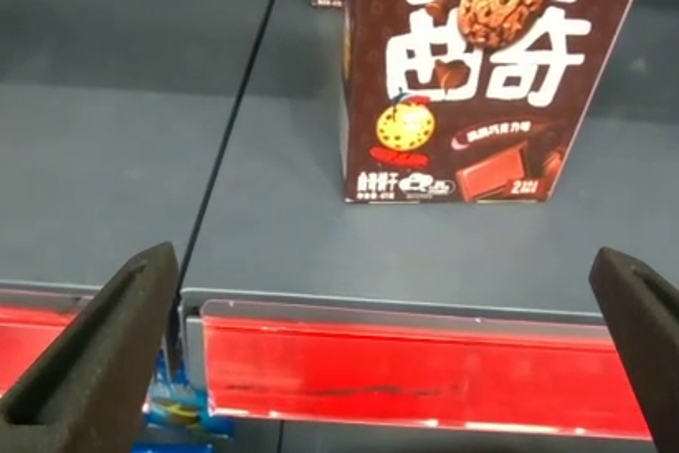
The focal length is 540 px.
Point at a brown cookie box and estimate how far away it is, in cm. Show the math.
Position in the image: (474, 55)
Edges: (344, 91), (592, 91)
Apparent span = 592 − 344 = 248 px
Actual span ≈ 9.3 cm
Distance from the camera = focal length × actual span / apparent span = 540 × 9.3 / 248 = 20.2 cm
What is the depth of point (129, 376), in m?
0.094
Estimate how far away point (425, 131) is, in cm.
20.9
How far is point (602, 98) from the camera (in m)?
0.296
